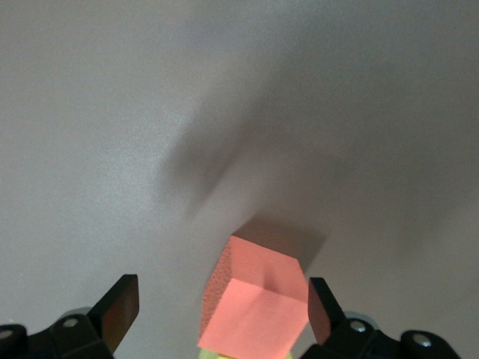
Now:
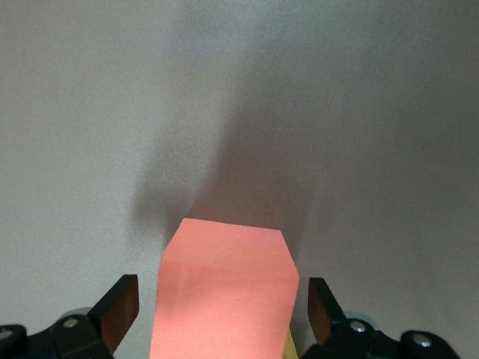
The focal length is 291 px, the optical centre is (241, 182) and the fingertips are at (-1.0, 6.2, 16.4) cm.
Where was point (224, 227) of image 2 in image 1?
[259, 249]
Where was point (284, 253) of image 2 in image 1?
[300, 278]
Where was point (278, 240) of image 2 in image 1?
[296, 267]
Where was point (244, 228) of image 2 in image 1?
[272, 252]
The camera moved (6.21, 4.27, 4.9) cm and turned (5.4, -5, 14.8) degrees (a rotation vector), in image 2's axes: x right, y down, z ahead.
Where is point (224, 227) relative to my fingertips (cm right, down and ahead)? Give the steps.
Match in image 1: (259, 249)
Lens distortion: small
Corrected for the turn = (259, 249) rotated by (-5.4, 5, -14.8) degrees = (306, 269)
Shift in x = 306 - 224 = 82 px
Pixels from centre = 306 - 241 = 65 px
Depth = (focal length * move right - pixels from centre * move ahead) / shift = (291 * 6.21 - 65 * 4.9) / 82 = (1807.11 - 318.5) / 82 = 1488.61 / 82 = 18.2 cm
Right of the camera = (x - centre x) * depth / focal length = (224 - 241) * 18.2 / 291 = -1.1 cm
Down from the camera = (y - centre y) * depth / focal length = (227 - 182) * 18.2 / 291 = 2.8 cm
Offset = (right, down, depth) - fingertips = (-1.1, 2.8, 18.2) - (-1.0, 6.2, 16.4) = (-0.1, -3.4, 1.8) cm
Between the fingers? no
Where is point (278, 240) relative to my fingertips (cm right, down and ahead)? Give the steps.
Match in image 1: (296, 267)
Lens distortion: small
Corrected for the turn = (296, 267) rotated by (-5.4, 5, -14.8) degrees = (350, 278)
Shift in x = 350 - 278 = 72 px
Pixels from centre = 350 - 241 = 109 px
Depth = (focal length * move right - pixels from centre * move ahead) / shift = (291 * 6.21 - 109 * 4.9) / 72 = (1807.11 - 534.1) / 72 = 1273.01 / 72 = 17.7 cm
Right of the camera = (x - centre x) * depth / focal length = (278 - 241) * 17.7 / 291 = 2.3 cm
Down from the camera = (y - centre y) * depth / focal length = (240 - 182) * 17.7 / 291 = 3.5 cm
Offset = (right, down, depth) - fingertips = (2.3, 3.5, 17.7) - (-1.0, 6.2, 16.4) = (3.3, -2.7, 1.3) cm
Between the fingers? no
